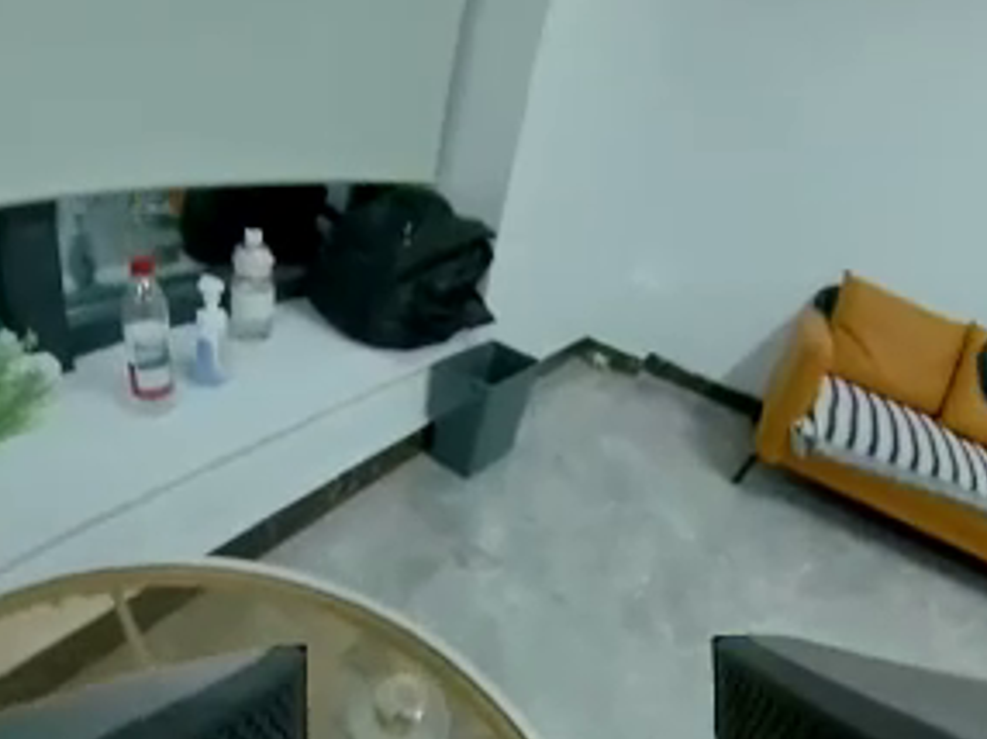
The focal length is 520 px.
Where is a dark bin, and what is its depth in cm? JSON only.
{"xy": [477, 391], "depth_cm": 125.2}
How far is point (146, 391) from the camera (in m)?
0.666
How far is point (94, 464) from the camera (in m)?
0.603
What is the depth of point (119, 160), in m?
0.620
